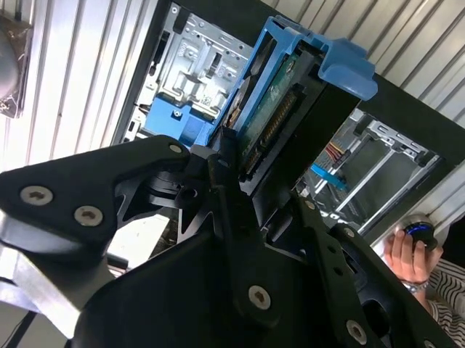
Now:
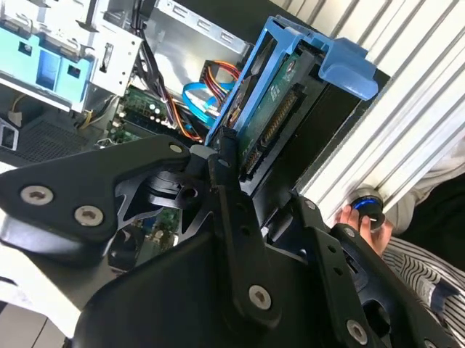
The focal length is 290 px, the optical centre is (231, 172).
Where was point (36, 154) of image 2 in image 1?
hidden
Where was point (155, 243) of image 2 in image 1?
hidden
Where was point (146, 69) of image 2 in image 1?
hidden
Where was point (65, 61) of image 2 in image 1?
[207, 126]
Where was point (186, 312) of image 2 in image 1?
on the gripper
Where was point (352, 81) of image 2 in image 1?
moved
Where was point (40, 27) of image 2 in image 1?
[189, 98]
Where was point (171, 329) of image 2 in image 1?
on the gripper
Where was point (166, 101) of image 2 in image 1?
hidden
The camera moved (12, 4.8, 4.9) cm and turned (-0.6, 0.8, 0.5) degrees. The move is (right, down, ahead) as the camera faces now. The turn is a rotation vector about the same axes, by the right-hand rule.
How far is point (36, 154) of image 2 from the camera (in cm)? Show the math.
Match in image 1: hidden, so can't triangulate
Depth by eye ≈ 36.5 cm
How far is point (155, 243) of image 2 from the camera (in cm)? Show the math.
Match in image 1: hidden, so can't triangulate
Depth by eye ≈ 53.8 cm
